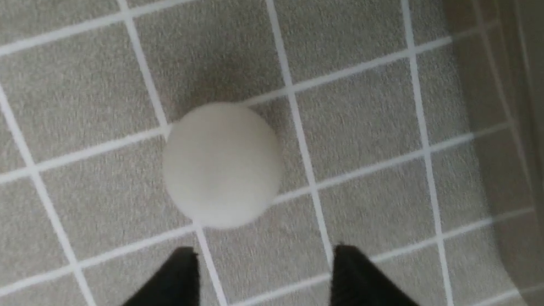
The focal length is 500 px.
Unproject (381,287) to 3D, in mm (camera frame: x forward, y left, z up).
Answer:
(94, -21, -25)

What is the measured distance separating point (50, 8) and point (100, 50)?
0.019m

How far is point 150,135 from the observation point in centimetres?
17.5

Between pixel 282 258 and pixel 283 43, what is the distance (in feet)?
0.276

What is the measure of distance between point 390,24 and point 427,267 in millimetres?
104

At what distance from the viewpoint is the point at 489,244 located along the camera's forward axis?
0.712ft

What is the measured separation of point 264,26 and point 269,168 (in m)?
0.052

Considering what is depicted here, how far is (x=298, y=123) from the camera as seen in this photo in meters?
0.184

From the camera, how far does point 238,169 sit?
0.152m

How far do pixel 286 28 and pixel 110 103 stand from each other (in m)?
0.066

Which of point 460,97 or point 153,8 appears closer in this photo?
point 153,8

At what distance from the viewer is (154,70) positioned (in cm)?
16.9

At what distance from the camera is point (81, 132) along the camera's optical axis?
169mm

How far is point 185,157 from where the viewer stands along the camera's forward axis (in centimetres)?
15.4

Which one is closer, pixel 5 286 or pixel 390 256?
pixel 5 286

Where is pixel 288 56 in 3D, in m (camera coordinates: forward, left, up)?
(0.177, -0.006, 0.034)

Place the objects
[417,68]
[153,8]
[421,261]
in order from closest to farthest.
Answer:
[153,8]
[417,68]
[421,261]

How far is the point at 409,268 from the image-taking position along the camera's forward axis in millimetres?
213

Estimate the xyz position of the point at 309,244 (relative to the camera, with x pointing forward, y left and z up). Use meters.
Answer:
(0.200, -0.015, -0.037)

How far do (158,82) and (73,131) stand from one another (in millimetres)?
33

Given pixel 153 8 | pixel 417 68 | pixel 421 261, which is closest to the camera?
pixel 153 8

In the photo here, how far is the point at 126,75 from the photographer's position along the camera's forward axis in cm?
16.7

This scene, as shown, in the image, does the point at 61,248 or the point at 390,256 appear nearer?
the point at 61,248
